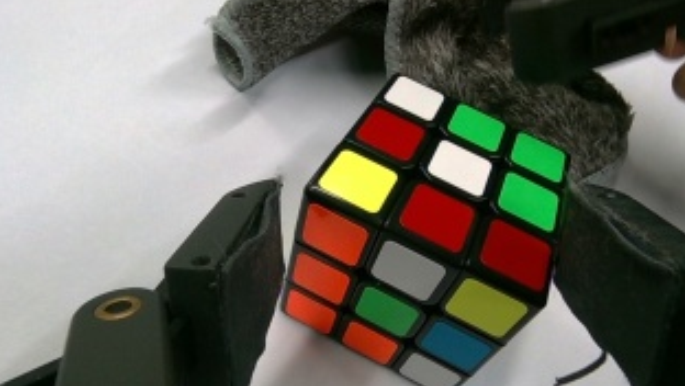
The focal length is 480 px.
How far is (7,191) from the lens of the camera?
0.152 metres

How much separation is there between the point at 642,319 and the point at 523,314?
0.024 meters

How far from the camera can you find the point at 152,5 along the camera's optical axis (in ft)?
0.764

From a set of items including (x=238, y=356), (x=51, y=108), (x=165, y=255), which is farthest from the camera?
(x=51, y=108)

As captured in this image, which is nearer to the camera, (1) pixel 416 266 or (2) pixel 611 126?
(1) pixel 416 266

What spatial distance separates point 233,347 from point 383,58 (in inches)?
7.81

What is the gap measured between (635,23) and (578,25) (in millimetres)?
16

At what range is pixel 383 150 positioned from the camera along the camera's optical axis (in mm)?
100

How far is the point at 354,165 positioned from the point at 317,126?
0.351 ft

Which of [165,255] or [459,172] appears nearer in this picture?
[459,172]

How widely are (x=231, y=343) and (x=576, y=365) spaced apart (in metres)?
0.127

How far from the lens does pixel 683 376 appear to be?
0.063m

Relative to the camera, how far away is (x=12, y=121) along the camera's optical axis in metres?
0.171

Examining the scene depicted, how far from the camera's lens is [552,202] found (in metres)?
0.099

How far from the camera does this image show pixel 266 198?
0.297 feet

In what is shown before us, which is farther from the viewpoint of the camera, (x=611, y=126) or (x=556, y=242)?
(x=611, y=126)

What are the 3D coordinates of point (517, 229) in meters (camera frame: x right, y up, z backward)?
(0.035, -0.007, -0.093)

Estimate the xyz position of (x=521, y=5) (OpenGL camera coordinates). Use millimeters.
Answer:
(49, 51, -128)

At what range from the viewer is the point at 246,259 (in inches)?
2.97

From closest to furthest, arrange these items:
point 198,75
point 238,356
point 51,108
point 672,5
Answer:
point 238,356 < point 672,5 < point 51,108 < point 198,75

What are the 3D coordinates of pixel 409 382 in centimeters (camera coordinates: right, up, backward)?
(2.0, -5.5, -13.6)

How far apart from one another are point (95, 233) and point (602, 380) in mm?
167

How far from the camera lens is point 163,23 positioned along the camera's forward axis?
8.87 inches
